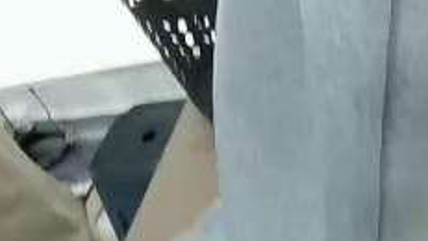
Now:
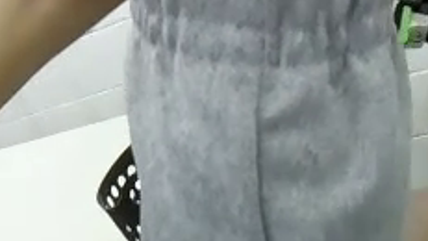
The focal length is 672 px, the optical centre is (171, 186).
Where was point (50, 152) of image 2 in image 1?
out of view
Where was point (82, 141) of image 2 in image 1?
out of view
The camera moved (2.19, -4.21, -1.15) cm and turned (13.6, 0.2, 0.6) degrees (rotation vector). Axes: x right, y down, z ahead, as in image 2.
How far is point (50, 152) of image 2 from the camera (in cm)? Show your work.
Match in image 1: out of view, so can't triangulate
Depth ≈ 157.2 cm
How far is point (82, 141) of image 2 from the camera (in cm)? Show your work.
Match in image 1: out of view, so can't triangulate
Depth ≈ 155.1 cm
